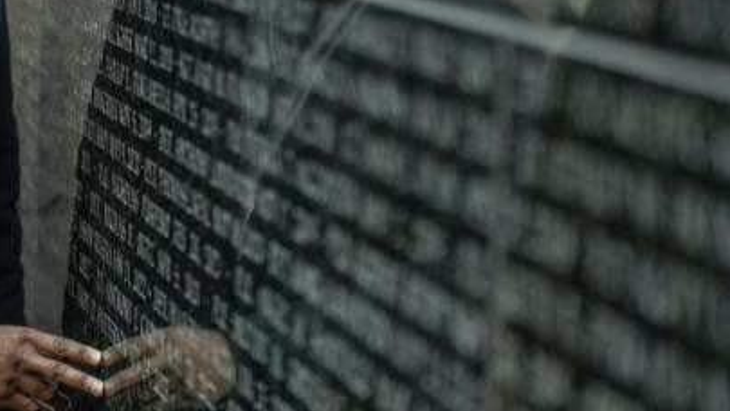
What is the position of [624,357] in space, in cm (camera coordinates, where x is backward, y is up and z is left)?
(-161, -12, -21)

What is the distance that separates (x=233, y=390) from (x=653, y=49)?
1.13 metres

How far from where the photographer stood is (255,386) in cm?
249

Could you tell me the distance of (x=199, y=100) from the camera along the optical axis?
8.95 feet

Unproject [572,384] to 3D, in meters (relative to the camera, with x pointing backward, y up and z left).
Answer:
(-1.69, -0.15, -0.17)

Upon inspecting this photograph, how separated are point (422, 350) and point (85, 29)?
1.65m

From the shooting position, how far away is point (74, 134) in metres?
3.59

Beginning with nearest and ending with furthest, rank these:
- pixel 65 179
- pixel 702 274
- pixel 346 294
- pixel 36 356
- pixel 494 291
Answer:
pixel 702 274 < pixel 494 291 < pixel 346 294 < pixel 36 356 < pixel 65 179

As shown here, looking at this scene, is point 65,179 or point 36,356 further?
point 65,179

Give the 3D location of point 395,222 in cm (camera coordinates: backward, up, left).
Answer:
(-202, -2, -3)

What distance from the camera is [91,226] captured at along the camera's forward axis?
345 centimetres

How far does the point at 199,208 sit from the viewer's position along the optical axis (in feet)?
8.92

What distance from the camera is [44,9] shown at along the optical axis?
3850 mm

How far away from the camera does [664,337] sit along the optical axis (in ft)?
5.08

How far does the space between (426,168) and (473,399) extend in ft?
0.78

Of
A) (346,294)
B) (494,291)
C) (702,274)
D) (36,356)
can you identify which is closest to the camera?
(702,274)

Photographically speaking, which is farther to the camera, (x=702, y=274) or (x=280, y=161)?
(x=280, y=161)

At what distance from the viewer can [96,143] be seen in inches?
133

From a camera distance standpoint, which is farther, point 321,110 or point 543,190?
point 321,110

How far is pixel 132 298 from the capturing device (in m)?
3.11

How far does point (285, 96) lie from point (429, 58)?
43 centimetres

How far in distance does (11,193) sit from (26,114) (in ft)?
2.50

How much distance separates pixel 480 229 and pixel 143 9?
4.29ft
